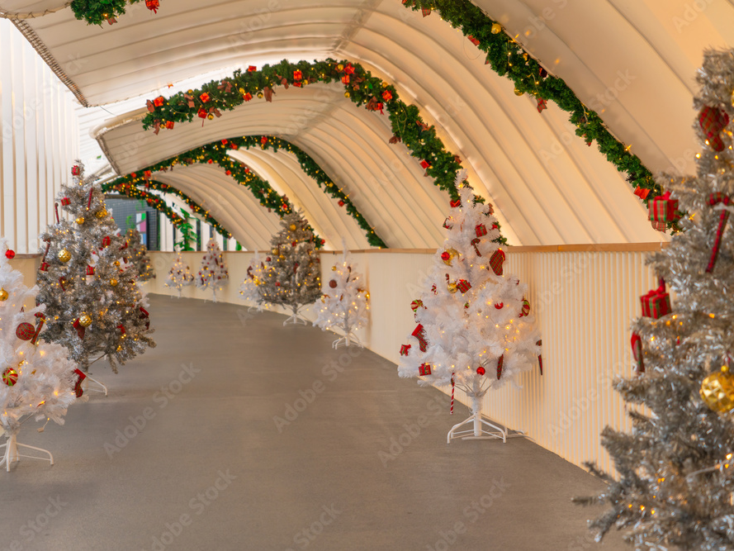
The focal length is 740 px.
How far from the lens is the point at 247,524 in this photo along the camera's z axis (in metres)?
4.03

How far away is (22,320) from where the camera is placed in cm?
523

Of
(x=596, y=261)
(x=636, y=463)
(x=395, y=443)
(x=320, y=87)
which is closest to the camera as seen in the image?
(x=636, y=463)

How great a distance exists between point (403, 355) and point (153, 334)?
9.43 metres

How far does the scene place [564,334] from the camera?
5.39 metres

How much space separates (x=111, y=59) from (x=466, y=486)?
20.8 feet

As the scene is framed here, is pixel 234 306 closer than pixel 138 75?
No

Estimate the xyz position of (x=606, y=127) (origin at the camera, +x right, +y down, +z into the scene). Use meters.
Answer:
(2.28, -1.41, 7.03)

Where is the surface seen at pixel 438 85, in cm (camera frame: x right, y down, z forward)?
(95, -250, 970)

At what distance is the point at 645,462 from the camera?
2694 millimetres

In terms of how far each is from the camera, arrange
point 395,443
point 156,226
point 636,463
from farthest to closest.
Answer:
point 156,226 → point 395,443 → point 636,463

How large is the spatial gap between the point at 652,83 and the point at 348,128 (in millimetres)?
7506

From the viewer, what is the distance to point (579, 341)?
513cm

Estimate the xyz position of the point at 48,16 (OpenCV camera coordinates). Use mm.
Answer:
(-2825, -2298, 6500)

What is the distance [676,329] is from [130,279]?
759 centimetres

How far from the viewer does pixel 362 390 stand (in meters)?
8.35

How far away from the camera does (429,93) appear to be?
989 centimetres

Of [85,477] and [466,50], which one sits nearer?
[85,477]

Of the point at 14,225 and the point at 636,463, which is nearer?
the point at 636,463

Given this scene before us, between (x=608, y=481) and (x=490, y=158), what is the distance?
751 cm

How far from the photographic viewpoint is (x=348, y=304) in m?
12.5

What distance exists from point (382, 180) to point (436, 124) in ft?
9.95

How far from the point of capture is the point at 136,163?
15.0 m
